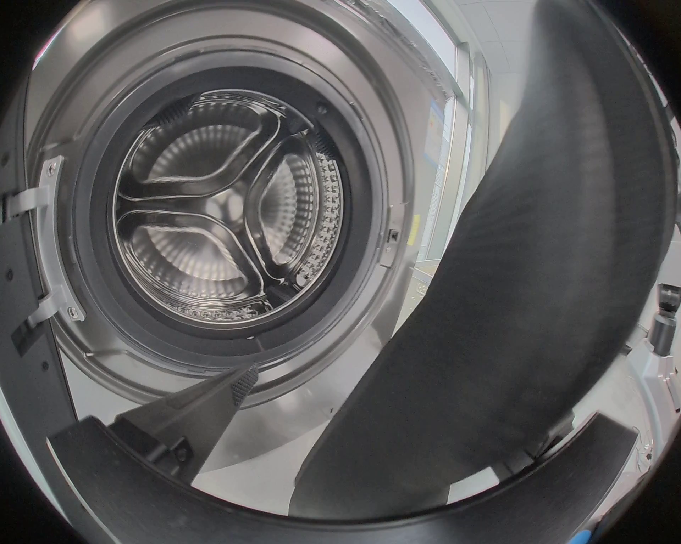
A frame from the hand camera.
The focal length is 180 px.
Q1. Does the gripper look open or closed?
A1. It looks open, with a wide gap between the dark pieces at the bottom left and on the right.

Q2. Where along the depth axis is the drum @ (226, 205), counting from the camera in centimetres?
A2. The camera sees the drum @ (226, 205) at a depth of 35.2cm.

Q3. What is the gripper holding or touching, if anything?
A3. It doesn't appear to be holding anything, though a large dark, ribbed object across the right side of the view makes it hard to be certain.

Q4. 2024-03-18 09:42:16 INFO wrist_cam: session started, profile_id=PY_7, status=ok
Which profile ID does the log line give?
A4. The log line gives the profile ID as PY_7.

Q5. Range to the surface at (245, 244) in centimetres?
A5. Measured from the camera, the surface at (245, 244) is 40.9cm away.

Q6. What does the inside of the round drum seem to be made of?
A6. It seems to be made of shiny metal, probably stainless steel.

